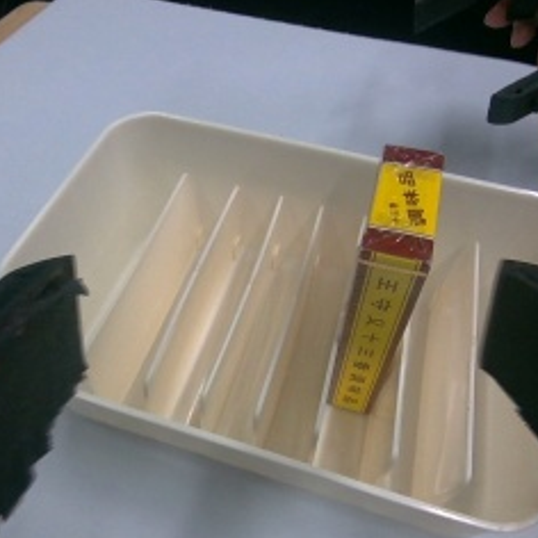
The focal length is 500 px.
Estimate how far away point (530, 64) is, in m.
0.509
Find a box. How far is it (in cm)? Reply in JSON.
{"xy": [215, 336], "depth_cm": 28.1}
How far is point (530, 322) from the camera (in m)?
0.082
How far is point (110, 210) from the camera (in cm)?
26.9
